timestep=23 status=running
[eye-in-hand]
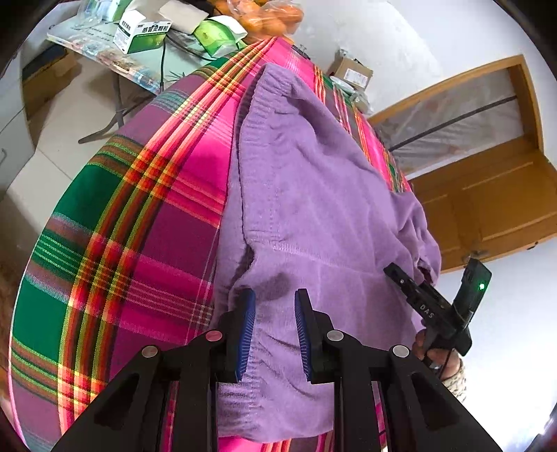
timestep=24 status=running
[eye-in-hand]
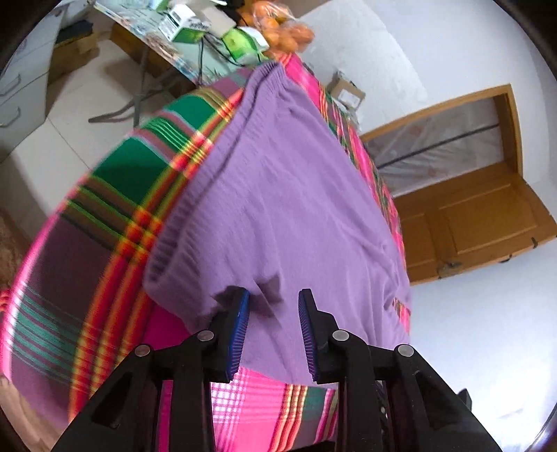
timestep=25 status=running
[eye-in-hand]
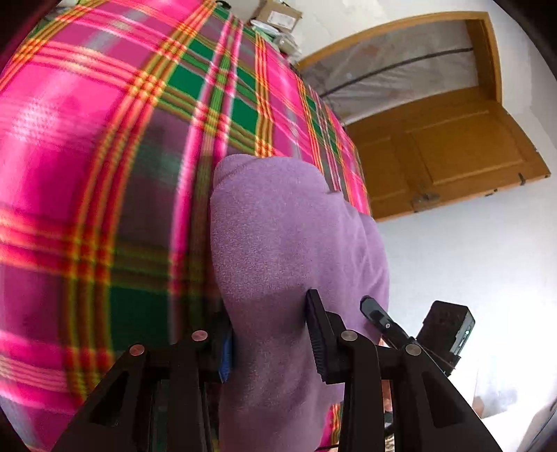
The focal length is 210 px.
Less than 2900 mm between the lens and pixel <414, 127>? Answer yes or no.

yes

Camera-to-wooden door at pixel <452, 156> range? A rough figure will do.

around 953 mm

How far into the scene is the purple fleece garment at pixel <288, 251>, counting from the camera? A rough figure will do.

around 123 mm

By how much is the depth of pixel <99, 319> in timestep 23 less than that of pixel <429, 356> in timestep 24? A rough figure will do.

915 mm

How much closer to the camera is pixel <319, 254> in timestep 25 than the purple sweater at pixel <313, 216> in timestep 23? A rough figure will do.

52 mm

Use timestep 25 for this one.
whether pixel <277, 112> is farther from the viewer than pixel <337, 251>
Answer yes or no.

yes

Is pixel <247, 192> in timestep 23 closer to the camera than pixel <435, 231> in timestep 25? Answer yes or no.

yes

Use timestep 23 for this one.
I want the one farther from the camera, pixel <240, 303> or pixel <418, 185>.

pixel <418, 185>

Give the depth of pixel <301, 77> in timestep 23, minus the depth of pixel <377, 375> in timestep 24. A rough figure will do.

240 mm

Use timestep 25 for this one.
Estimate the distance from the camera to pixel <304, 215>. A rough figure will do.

around 138 mm

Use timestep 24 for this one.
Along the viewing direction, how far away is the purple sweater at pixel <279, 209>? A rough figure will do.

around 172 mm

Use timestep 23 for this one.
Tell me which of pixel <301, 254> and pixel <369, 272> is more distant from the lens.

pixel <369, 272>

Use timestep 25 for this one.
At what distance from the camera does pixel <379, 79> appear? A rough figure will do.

around 1210 mm

